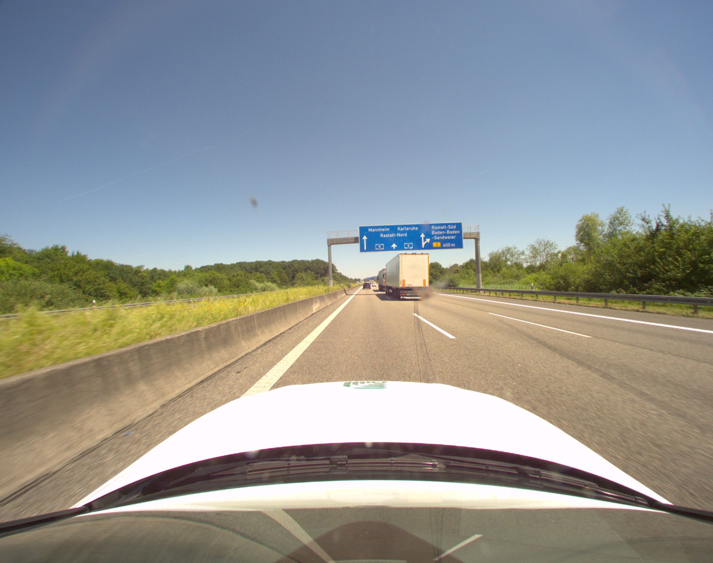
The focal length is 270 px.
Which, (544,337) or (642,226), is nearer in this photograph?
(544,337)

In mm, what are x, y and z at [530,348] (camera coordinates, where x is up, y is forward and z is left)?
(-1530, 6070, -3844)

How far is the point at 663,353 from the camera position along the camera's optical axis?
5485mm

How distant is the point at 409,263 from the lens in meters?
21.5

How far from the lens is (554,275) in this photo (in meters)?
25.5

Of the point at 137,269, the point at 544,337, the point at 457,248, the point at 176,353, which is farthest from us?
the point at 137,269

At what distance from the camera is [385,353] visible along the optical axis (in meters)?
5.78

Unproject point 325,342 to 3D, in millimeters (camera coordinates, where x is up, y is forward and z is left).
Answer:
(-1612, 6984, 936)

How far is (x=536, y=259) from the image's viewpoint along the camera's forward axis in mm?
53722

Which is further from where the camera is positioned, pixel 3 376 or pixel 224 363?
pixel 224 363

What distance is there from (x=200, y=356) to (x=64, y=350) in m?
1.70

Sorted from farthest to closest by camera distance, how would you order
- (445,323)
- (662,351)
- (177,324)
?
(445,323), (662,351), (177,324)

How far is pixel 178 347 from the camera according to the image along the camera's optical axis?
3.98 metres

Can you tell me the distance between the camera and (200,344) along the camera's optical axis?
443 cm

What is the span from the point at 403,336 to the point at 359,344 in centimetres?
158

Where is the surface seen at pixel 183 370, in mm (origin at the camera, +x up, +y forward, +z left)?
(-1312, 3919, 2610)

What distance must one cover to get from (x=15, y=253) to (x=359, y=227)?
5586cm

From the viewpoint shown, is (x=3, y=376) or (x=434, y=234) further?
(x=434, y=234)

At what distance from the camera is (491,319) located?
35.9ft

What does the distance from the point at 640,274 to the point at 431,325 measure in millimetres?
16632

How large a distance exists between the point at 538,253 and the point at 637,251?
131 ft

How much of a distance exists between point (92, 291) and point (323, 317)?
45.9 meters

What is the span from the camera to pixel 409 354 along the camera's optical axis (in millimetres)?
5720
